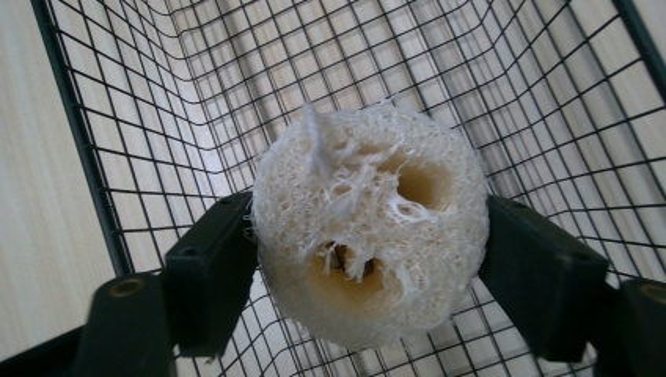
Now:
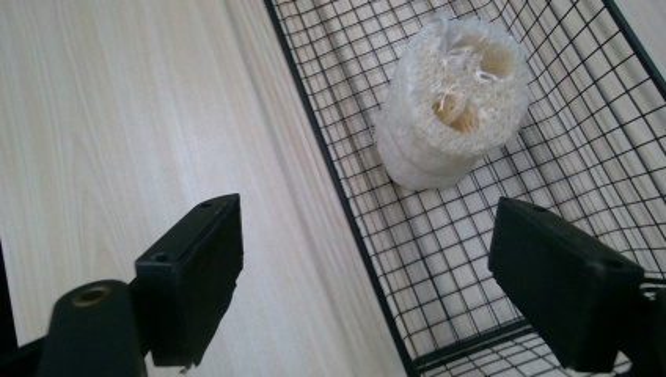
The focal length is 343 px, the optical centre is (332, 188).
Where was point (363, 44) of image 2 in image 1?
[286, 70]
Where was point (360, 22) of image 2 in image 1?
[282, 37]
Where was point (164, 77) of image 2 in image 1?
[33, 121]
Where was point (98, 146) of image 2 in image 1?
out of view
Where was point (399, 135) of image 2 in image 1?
hidden
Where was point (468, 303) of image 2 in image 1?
out of view
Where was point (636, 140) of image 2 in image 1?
out of view
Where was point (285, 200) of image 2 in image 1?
hidden
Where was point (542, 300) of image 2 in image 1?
on the gripper
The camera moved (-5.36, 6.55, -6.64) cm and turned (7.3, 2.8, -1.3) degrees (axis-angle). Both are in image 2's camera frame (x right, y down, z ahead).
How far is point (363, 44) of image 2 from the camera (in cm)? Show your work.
In image 1: (286, 70)
Lens distortion: small
With the camera's turn undone = (286, 70) rotated by (-7.3, -2.8, 1.3) degrees = (273, 115)
Disparity in x = 273 - 363 = -90 px
Pixels from centre = 273 - 332 = -59 px
Depth = (focal length · move right - pixels from centre · move ahead) / disparity = (343 · (-5.36) - (-59) · (-6.64)) / (-90) = (-1838.48 - 391.76) / (-90) = -2230.24 / (-90) = 24.8 cm
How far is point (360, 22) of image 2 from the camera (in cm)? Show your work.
In image 1: (282, 37)
Lens distortion: small
With the camera's turn undone = (282, 37) rotated by (-7.3, -2.8, 1.3) degrees = (270, 84)
Disparity in x = 270 - 360 = -90 px
Pixels from centre = 270 - 332 = -62 px
Depth = (focal length · move right - pixels from centre · move ahead) / disparity = (343 · (-5.36) - (-62) · (-6.64)) / (-90) = (-1838.48 - 411.68) / (-90) = -2250.16 / (-90) = 25.0 cm
